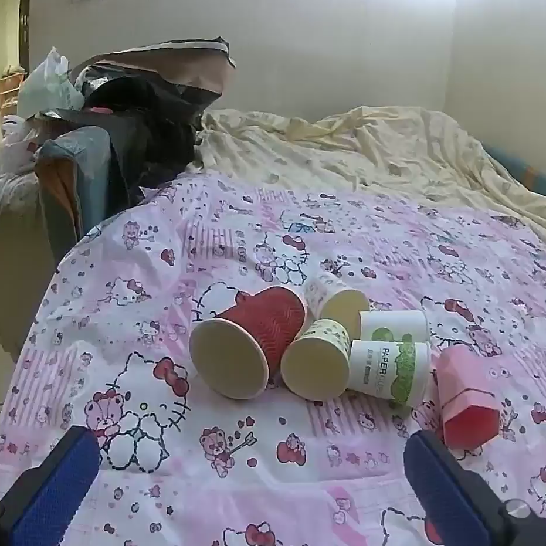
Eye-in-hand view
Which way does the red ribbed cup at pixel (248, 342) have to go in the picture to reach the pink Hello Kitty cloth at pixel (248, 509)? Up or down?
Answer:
down
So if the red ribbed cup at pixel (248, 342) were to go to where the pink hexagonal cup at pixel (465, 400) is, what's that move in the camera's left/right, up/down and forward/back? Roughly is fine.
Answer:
8 in to the right, 2 in down, 0 in back
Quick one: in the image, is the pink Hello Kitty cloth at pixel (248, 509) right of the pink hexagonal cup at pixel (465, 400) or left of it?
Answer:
left
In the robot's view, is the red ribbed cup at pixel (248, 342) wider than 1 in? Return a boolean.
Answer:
true
